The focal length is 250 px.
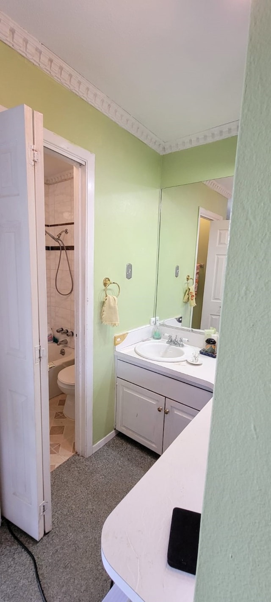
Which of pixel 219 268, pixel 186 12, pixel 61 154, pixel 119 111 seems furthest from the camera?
pixel 219 268

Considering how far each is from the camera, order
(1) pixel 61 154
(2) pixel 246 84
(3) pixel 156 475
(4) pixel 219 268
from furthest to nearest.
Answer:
(4) pixel 219 268, (1) pixel 61 154, (3) pixel 156 475, (2) pixel 246 84

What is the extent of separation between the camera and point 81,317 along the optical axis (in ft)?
5.66

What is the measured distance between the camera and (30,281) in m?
1.06

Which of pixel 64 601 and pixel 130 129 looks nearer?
pixel 64 601

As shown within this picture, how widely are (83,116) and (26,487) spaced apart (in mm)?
2075

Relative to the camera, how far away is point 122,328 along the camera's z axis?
2.05 metres

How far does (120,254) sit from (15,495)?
158 centimetres

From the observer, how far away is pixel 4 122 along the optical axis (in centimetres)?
102

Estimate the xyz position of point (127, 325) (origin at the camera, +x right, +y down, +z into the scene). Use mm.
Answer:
(-69, 201, 2092)

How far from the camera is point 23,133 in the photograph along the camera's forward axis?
38.2 inches

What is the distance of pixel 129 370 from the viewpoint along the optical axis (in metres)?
1.93

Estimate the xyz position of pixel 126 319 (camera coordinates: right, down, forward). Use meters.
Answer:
(-0.08, 0.15, 2.07)

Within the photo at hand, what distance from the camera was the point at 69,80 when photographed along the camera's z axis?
1.38 meters

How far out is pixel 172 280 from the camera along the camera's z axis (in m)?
2.34

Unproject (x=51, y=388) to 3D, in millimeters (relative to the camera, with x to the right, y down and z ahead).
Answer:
(-903, 942, 2688)

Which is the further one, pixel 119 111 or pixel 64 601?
pixel 119 111

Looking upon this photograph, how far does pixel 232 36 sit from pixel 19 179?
3.72 feet

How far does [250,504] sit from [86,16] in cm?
167

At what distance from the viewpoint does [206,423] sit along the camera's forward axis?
1136mm

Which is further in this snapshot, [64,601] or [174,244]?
[174,244]

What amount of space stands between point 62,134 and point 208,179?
112cm

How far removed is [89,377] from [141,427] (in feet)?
1.88
